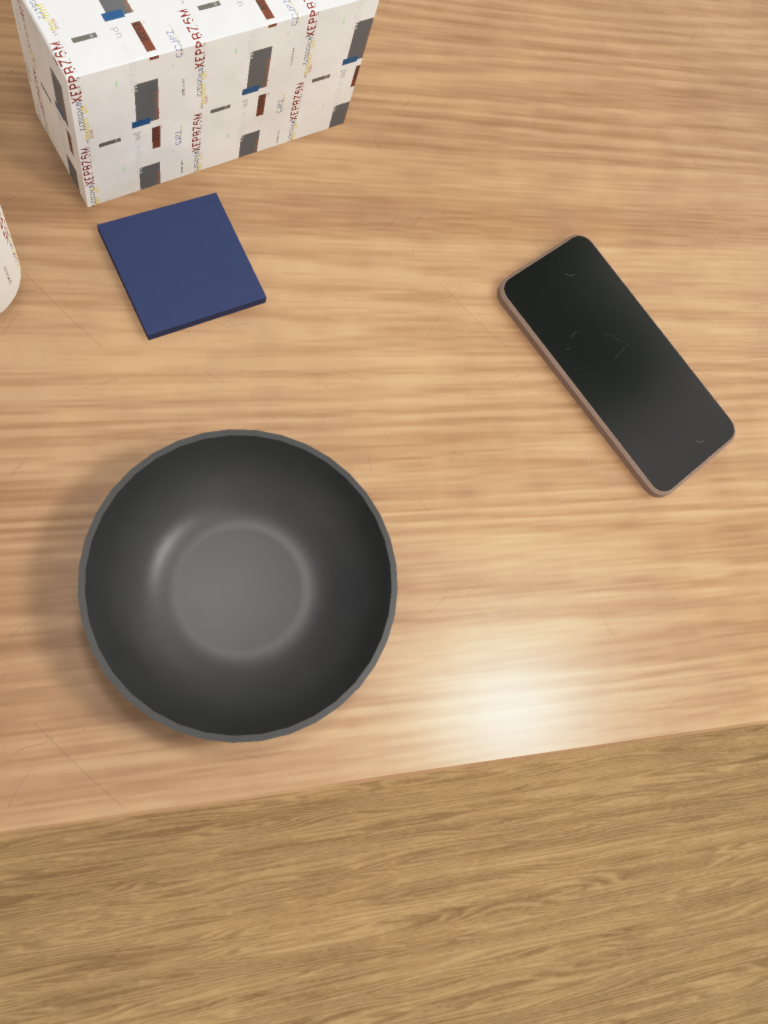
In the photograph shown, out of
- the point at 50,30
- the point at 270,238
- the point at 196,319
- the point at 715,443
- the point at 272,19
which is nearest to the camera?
the point at 50,30

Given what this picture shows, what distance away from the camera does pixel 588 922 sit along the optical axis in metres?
1.062

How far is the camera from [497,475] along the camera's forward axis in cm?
45.5

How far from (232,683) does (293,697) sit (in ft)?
0.100

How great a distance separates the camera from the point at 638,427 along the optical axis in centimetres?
47.6

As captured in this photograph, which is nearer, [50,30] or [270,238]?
[50,30]

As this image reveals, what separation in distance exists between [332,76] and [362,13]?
0.040m

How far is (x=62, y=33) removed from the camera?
1.149ft

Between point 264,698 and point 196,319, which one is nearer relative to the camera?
point 264,698

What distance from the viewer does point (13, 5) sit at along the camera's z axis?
37.0 centimetres

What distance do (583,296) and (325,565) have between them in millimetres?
230

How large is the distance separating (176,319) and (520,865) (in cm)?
89.3

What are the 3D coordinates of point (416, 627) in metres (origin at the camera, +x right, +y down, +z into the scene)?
(0.017, 0.060, 0.423)

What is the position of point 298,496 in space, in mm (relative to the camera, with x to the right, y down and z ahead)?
(-43, -8, 410)

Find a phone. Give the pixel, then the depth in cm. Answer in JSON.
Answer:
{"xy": [617, 364], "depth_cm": 48.3}

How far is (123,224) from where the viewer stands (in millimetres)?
430

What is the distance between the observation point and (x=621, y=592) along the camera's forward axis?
17.99 inches

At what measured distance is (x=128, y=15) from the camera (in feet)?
1.182
